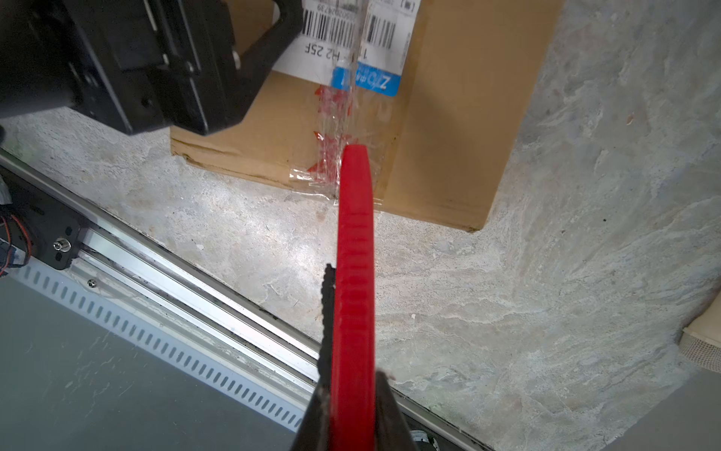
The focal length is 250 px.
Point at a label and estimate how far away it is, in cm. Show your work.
Location: (319, 57)
Edges: (303, 25), (407, 51)
Apparent span = √((407 - 303)² + (51 - 25)²) = 107 px
Physical span ≈ 5.7 cm
Depth = focal length · physical span / apparent span = 250 · 5.7 / 107 = 13.3 cm
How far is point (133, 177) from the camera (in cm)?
28.0
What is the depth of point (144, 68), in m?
0.088
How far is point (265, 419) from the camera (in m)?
0.369
